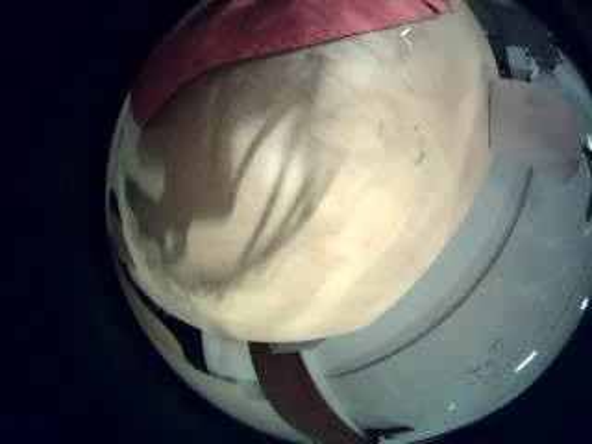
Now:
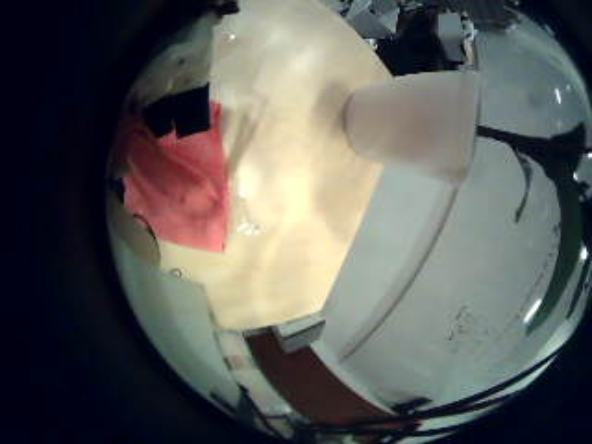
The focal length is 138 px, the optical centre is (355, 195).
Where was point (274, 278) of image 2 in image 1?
[370, 273]
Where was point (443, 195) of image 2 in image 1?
[504, 218]
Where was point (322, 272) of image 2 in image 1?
[409, 277]
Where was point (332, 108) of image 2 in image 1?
[484, 81]
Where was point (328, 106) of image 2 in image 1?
[483, 77]
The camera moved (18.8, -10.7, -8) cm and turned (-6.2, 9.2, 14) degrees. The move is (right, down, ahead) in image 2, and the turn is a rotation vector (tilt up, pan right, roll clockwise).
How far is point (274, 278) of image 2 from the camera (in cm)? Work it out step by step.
Match in image 1: (370, 273)
Lens distortion: too large to triangulate
Estimated depth ≈ 24.6 cm
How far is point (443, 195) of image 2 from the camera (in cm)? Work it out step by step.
Match in image 1: (504, 218)
Lens distortion: too large to triangulate
Estimated depth ≈ 63.5 cm
